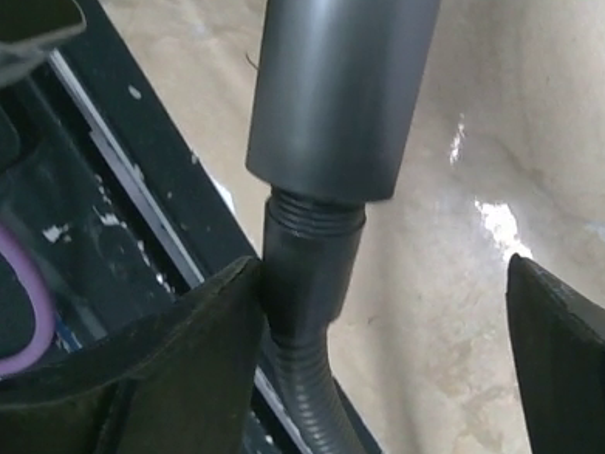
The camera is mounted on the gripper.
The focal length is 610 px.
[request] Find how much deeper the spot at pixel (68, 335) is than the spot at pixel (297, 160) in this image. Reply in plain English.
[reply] The spot at pixel (68, 335) is farther by 16.9 cm.
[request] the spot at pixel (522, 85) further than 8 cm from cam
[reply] yes
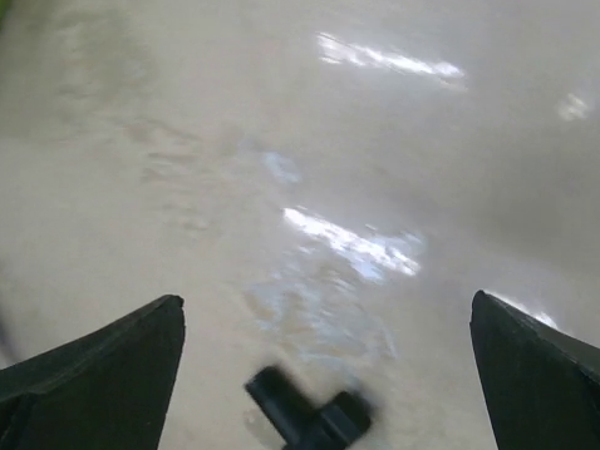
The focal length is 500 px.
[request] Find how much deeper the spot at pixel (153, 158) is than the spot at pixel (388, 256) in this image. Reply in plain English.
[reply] The spot at pixel (153, 158) is farther by 7.3 cm.
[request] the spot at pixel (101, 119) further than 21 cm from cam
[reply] yes
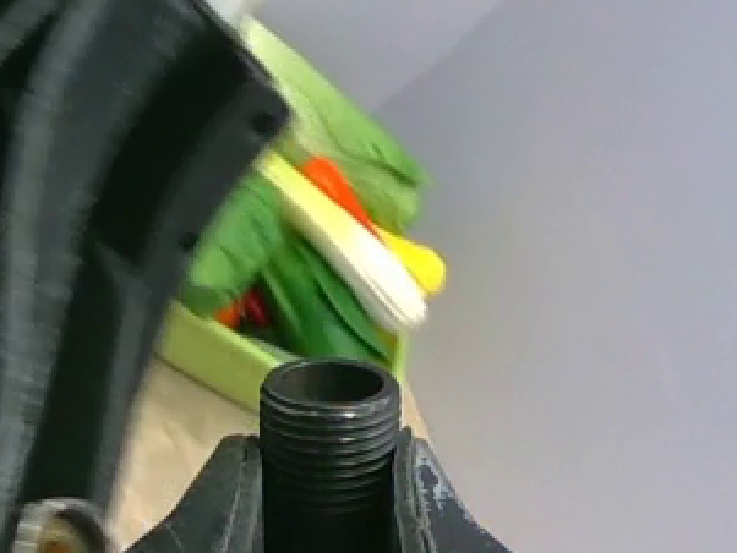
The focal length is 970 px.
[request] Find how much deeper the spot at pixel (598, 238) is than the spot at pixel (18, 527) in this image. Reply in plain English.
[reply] The spot at pixel (598, 238) is farther by 67.9 cm.
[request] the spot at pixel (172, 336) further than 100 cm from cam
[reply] no
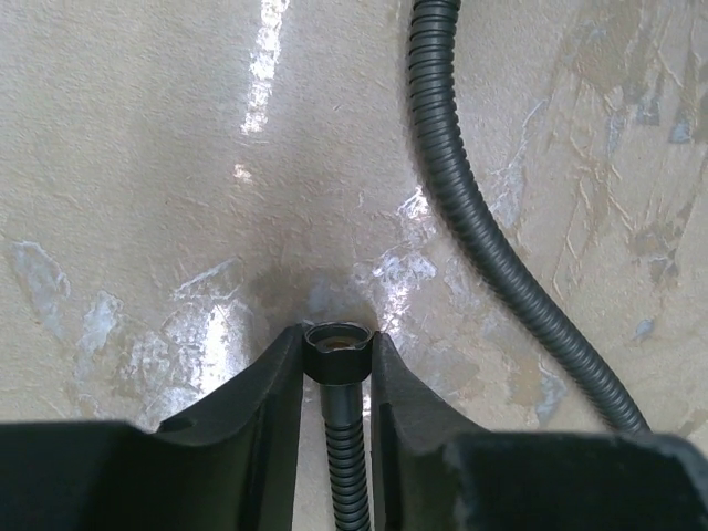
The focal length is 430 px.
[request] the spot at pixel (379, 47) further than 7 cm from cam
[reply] yes
